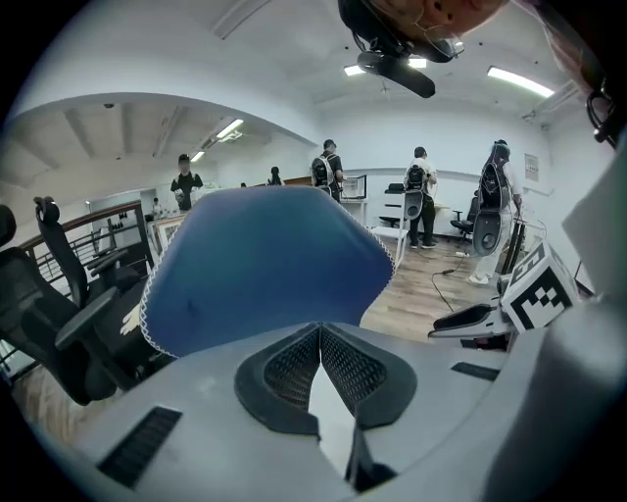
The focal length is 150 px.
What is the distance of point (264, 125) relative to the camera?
6.290 feet

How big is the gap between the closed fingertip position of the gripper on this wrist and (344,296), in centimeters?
20.6

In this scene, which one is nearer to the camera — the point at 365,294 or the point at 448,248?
the point at 365,294

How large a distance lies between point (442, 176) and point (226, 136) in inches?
208.07

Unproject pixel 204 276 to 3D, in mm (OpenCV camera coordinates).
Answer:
(-162, 36, 183)

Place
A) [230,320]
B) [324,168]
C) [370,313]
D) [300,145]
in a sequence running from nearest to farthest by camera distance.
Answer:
[230,320]
[370,313]
[324,168]
[300,145]

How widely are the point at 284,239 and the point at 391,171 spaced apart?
11.499 ft

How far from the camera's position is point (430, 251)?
80.26 inches

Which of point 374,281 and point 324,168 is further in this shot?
point 324,168

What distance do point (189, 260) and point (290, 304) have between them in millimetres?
177

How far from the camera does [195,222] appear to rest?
7.35 inches

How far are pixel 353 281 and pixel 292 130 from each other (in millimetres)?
3082

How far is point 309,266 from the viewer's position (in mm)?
266

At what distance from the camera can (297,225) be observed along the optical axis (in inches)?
10.27

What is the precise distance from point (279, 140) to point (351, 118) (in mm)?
2120

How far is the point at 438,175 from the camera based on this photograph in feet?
7.732

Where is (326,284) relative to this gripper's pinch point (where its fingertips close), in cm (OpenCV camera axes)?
(1.1, 1.3, 17.3)

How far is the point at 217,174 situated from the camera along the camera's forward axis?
518.6cm

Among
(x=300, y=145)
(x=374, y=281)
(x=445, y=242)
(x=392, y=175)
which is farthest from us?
(x=300, y=145)

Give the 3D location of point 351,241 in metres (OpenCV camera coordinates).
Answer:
(0.071, -0.019, 0.299)

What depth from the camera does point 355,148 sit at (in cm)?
289.7

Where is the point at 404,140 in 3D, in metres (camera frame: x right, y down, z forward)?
(1.795, -2.271, 2.375)

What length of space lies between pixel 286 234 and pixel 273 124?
2.725 metres

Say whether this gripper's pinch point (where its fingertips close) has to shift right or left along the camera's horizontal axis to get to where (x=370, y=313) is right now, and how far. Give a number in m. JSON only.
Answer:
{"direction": "right", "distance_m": 0.382}

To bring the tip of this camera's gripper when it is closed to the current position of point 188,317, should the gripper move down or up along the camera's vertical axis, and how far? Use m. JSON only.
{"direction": "down", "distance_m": 0.043}

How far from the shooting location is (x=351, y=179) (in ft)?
10.012

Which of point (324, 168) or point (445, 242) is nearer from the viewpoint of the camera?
point (324, 168)
